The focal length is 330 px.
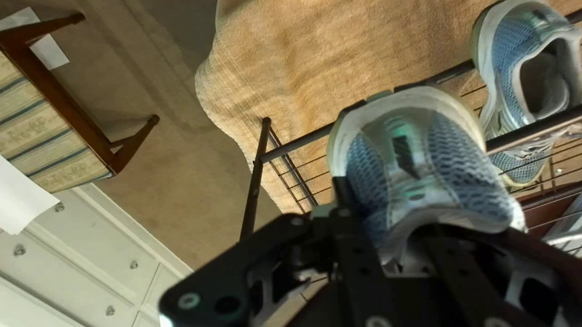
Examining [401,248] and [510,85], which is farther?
[510,85]

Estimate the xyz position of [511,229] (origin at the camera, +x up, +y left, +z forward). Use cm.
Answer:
(-2.2, -7.6, 11.5)

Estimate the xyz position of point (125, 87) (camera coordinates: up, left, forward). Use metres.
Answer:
(0.325, 0.705, 1.406)

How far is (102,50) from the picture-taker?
132.1 centimetres

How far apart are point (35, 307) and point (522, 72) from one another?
1.58m

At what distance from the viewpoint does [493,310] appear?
7.3 centimetres

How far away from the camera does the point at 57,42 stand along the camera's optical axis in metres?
1.31

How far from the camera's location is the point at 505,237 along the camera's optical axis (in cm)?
11.1

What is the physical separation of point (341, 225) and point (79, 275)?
65.47 inches

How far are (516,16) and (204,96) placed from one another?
47.9cm

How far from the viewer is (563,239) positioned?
773 mm

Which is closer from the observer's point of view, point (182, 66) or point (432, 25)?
point (432, 25)

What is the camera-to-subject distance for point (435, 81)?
44.6 cm

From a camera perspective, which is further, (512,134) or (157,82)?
(157,82)

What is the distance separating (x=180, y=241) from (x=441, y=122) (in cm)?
196.4

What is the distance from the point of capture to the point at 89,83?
1.40 m

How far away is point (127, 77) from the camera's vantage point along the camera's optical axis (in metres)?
1.38

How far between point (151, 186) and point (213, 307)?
175.9 centimetres

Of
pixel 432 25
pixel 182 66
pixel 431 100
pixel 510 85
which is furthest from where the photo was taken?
pixel 182 66

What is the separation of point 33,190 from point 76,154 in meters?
0.25

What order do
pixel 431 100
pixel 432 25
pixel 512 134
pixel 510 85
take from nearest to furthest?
pixel 431 100 → pixel 512 134 → pixel 510 85 → pixel 432 25

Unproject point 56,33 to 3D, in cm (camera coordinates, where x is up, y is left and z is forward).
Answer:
(50.6, 91.3, 128.7)

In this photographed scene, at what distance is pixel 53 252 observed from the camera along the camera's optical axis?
137.2 centimetres
